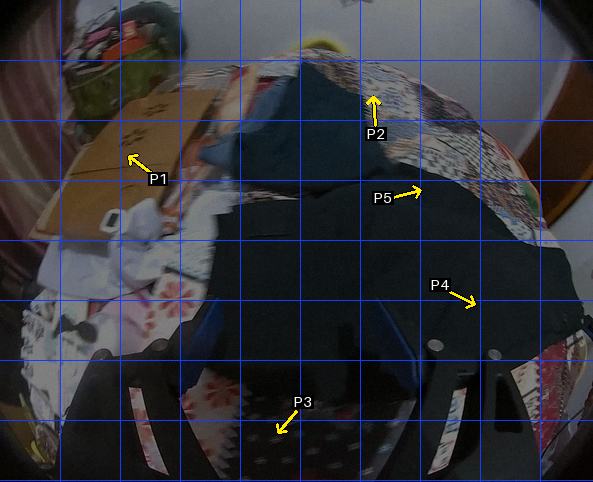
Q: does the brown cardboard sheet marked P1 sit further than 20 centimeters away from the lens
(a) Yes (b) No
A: a
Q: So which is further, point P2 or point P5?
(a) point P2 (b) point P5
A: a
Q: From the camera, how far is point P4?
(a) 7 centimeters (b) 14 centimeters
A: b
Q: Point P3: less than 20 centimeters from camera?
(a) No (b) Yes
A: b
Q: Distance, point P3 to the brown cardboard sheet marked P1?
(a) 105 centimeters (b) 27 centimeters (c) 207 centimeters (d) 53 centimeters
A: d
